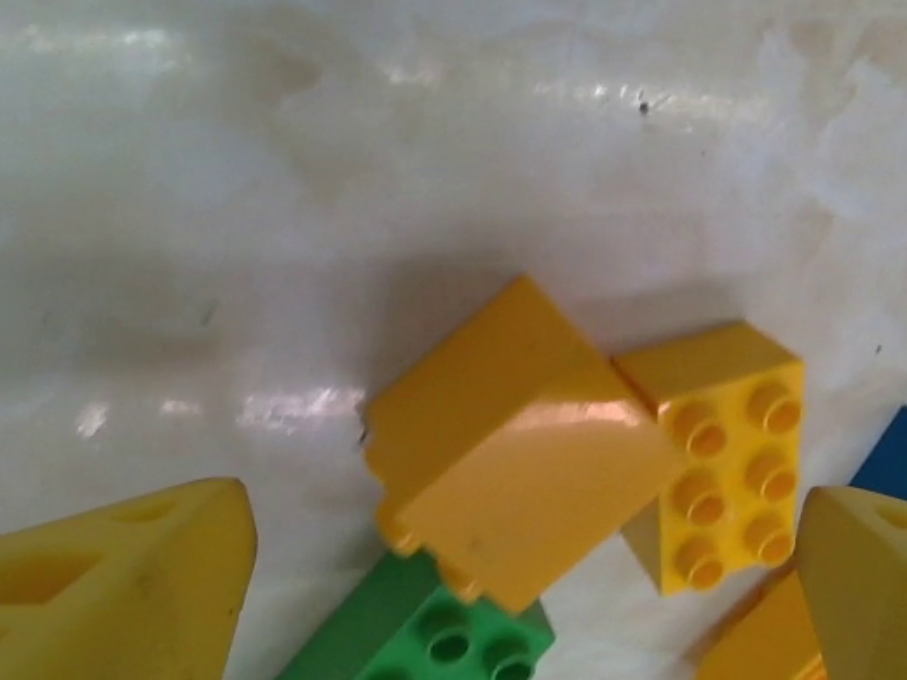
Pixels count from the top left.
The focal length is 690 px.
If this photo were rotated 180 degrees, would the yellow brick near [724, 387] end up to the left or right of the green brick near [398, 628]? left
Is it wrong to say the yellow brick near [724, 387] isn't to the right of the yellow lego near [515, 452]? yes
